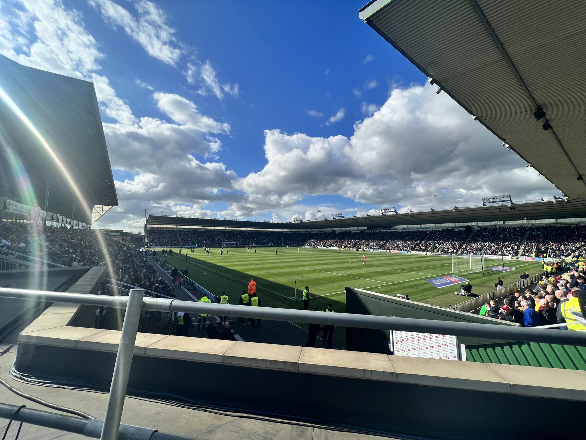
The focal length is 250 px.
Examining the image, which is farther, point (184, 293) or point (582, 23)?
point (184, 293)

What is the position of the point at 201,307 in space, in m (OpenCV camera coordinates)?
(-0.41, 0.39, 1.11)

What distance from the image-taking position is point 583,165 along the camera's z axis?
1410 cm

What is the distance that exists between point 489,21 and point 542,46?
6.16 feet

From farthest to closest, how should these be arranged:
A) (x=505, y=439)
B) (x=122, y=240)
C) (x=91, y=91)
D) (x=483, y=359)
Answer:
(x=122, y=240) > (x=91, y=91) > (x=483, y=359) > (x=505, y=439)

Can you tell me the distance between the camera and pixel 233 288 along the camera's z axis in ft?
60.0

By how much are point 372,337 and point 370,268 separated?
21374 mm

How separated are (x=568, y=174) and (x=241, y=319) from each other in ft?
73.6

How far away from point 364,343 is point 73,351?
7.95m

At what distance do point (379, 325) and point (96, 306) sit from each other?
8.65 meters

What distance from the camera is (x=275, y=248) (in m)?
65.2

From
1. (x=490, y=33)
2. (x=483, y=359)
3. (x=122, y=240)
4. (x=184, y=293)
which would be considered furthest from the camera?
(x=122, y=240)

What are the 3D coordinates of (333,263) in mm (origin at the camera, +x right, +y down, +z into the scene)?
(5356, 5694, 32312)

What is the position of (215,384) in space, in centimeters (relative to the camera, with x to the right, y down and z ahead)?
(-66, 139, 207)

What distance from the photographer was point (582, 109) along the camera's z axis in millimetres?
8555

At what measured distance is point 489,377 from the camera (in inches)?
68.6

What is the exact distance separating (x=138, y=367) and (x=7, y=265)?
48.3 ft

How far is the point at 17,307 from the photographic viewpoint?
5301 millimetres

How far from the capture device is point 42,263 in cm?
1155

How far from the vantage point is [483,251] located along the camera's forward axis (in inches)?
1767

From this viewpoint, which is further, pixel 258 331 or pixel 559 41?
pixel 258 331

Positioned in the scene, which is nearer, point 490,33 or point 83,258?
point 490,33

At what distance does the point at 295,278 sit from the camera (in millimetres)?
22531
